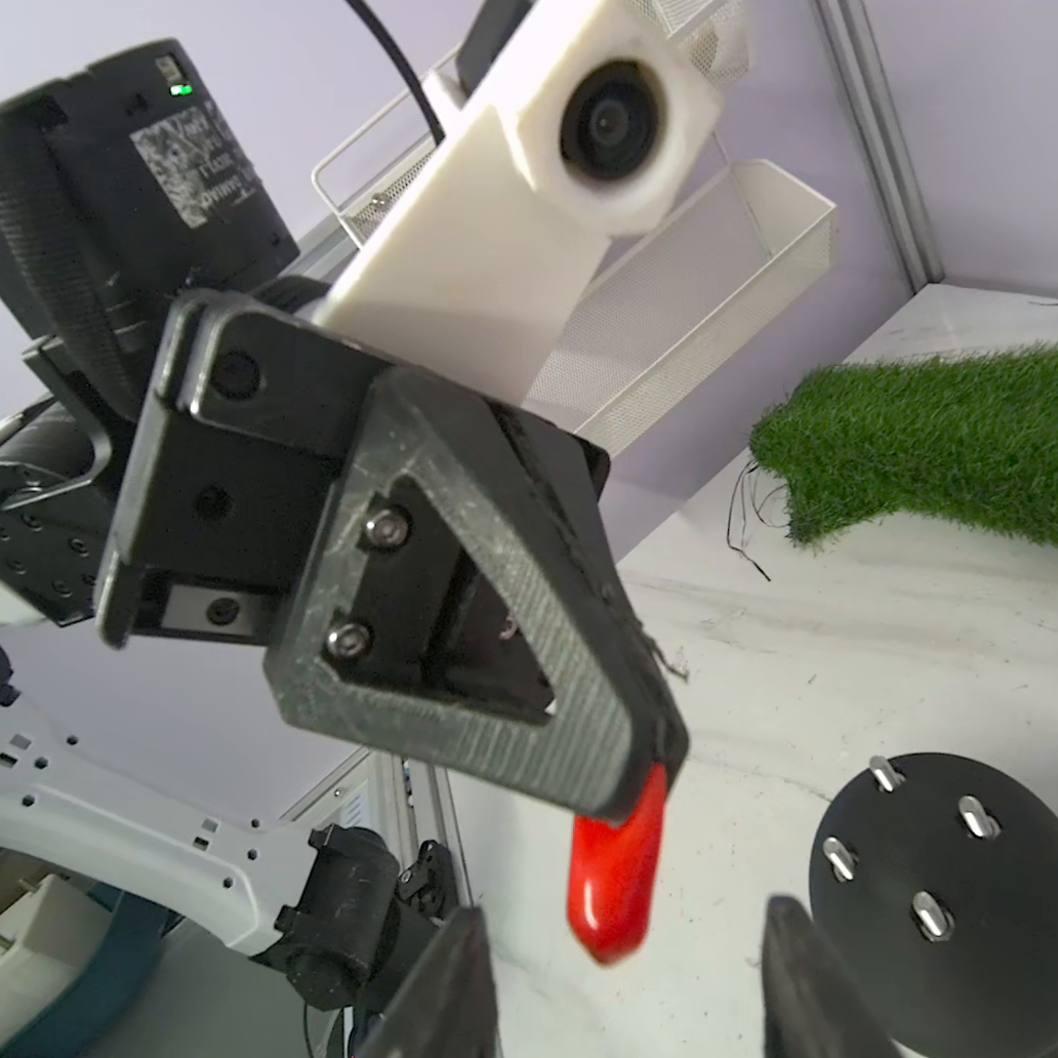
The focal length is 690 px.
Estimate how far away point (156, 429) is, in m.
0.117
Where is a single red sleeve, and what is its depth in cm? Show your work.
Pixel: (616, 882)
Endpoints: (572, 857), (657, 868)
Size in pixels = √((657 − 572)² + (868 − 857)²) = 86 px
Actual size ≈ 1.2 cm
Depth = focal length × actual size ÷ size in pixels = 690 × 1.2 ÷ 86 = 9.6 cm
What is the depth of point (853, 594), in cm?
53.9
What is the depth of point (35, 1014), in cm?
66.0
